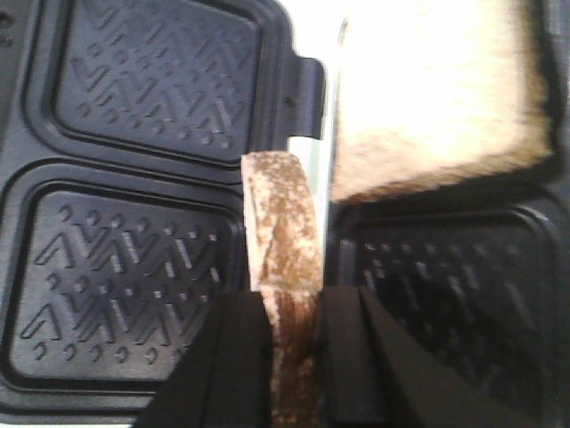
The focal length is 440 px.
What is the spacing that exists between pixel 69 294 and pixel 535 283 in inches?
7.89

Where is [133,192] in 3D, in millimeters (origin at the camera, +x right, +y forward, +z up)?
(-80, 235, 6)

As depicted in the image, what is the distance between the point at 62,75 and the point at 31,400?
6.17 inches

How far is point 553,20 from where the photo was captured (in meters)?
0.157

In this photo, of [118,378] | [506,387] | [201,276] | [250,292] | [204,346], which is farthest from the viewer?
[201,276]

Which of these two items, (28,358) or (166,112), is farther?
(166,112)

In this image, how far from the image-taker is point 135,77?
0.243 meters

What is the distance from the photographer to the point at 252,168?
0.120m

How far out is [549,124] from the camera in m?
0.150

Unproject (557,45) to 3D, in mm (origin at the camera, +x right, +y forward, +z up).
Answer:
(96, 154, 55)

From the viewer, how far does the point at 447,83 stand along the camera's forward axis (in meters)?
0.177

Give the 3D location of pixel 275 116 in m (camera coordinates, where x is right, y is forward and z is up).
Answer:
(-0.004, 0.271, 0.054)

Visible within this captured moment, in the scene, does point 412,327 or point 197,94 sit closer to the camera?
point 412,327

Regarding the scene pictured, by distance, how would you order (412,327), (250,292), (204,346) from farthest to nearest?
1. (412,327)
2. (250,292)
3. (204,346)

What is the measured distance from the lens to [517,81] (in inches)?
5.90

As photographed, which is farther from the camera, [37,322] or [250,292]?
[37,322]

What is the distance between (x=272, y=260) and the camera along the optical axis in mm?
106

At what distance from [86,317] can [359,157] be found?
0.508ft

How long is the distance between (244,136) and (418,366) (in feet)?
0.666

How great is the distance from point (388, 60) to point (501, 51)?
0.209 ft

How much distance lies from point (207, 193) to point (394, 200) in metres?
0.105

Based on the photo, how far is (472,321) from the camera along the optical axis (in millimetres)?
169

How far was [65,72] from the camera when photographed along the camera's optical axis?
227 mm
